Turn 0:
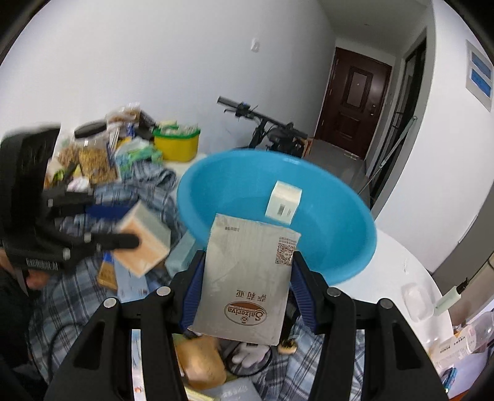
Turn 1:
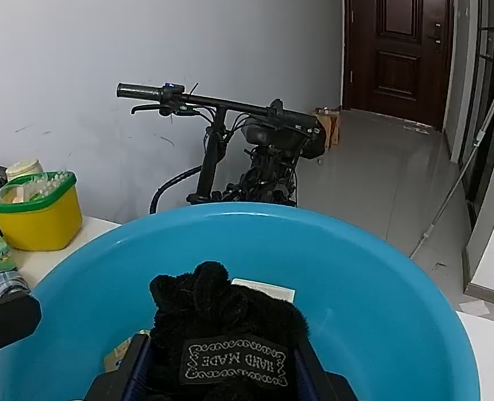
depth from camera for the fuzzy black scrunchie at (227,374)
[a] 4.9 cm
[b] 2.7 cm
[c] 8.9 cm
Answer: [c] 8.9 cm
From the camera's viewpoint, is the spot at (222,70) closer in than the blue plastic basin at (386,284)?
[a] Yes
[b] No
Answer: [b] No
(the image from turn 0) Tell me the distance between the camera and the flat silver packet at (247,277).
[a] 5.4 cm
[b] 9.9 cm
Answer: [b] 9.9 cm
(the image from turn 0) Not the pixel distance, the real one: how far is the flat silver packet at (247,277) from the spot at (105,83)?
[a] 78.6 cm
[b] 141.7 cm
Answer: [a] 78.6 cm
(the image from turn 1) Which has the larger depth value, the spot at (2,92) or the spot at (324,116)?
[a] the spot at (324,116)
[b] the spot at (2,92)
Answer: [a] the spot at (324,116)
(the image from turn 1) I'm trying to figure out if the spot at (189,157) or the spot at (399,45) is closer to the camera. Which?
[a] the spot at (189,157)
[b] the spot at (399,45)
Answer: [a] the spot at (189,157)
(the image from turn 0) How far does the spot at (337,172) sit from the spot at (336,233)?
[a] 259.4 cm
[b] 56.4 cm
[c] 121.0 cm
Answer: [a] 259.4 cm
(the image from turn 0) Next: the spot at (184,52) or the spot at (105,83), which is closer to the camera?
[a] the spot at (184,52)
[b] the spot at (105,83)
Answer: [b] the spot at (105,83)
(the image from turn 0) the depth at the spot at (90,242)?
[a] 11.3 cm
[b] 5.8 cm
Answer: [a] 11.3 cm
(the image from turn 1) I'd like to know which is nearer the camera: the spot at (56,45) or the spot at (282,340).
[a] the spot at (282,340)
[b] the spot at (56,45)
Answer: [a] the spot at (282,340)
